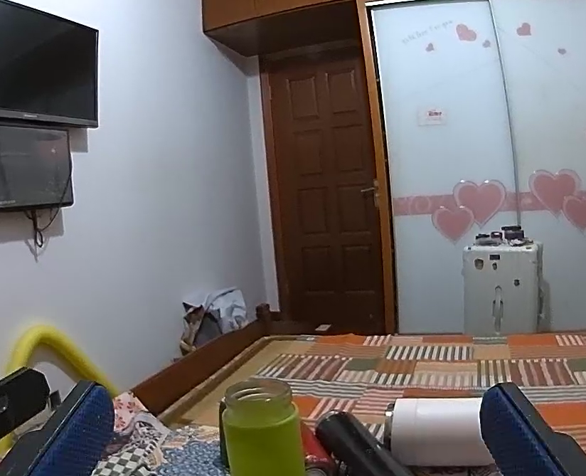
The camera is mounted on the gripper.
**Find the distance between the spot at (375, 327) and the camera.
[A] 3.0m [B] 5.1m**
A

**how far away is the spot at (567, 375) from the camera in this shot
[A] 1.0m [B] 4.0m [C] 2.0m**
A

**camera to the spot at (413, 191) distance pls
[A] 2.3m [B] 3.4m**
A

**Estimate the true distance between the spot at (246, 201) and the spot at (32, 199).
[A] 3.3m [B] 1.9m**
B

